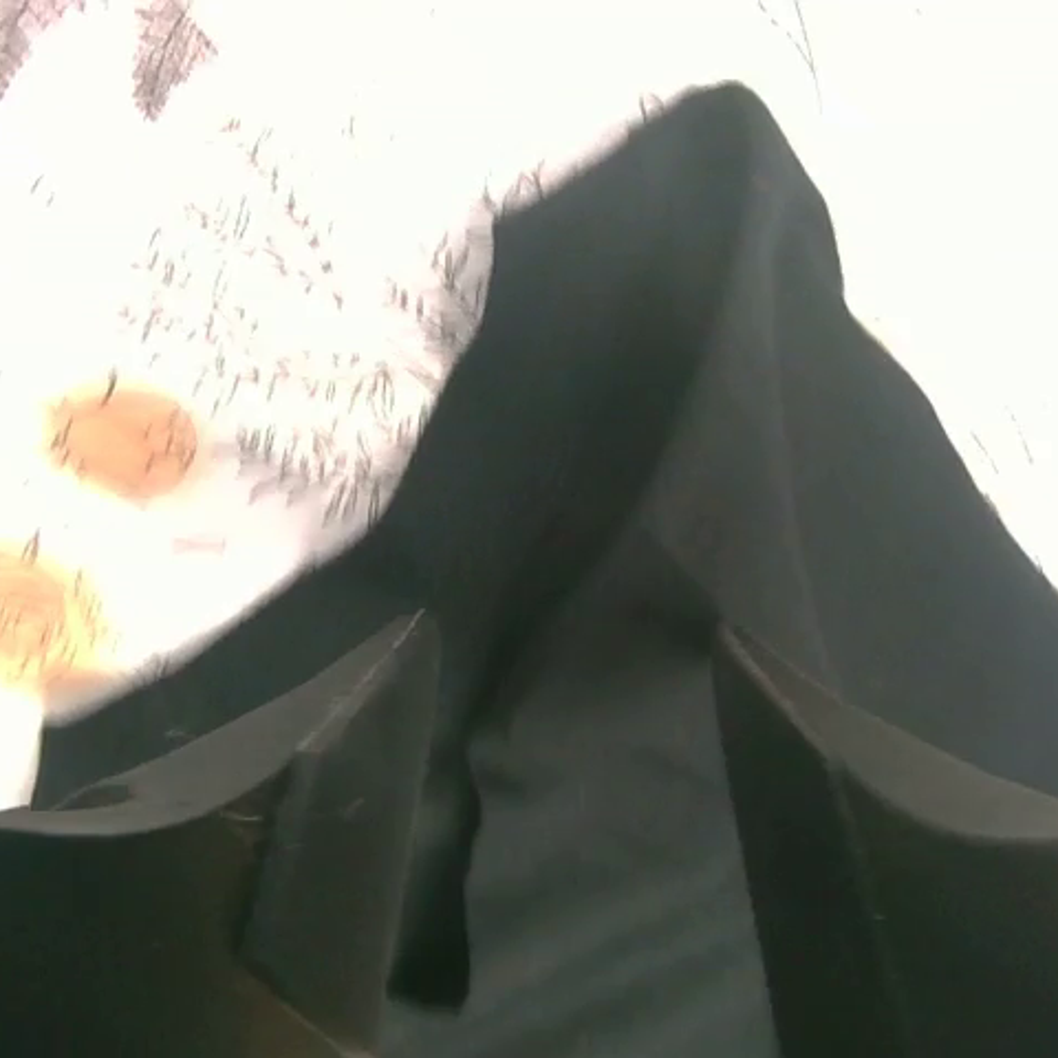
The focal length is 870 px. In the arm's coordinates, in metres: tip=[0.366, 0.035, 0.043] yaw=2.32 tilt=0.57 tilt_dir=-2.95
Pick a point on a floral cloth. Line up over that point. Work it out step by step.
Floral cloth: at (188, 230)
Spot straight below the gripper: (547, 610)
Offset right in the image ≈ -0.052 m
Offset up in the image ≈ 0.066 m
Image right, in the arm's axes = (cos(yaw), sin(yaw)) = (cos(2.32), sin(2.32)) = (-0.681, 0.732)
Image up, in the arm's axes = (-sin(yaw), cos(yaw)) = (-0.732, -0.681)
Move = offset right × image right + offset up × image up = -0.052 × (-0.681, 0.732) + 0.066 × (-0.732, -0.681) = (-0.013, -0.083) m
Goal = tip + move = (0.366, 0.035) + (-0.013, -0.083) = (0.353, -0.048) m
Distance to move = √((-0.013)² + (-0.083)²) = 0.084 m
Already lined up (within 0.02 m)? 0.084 ≥ 0.02, so no
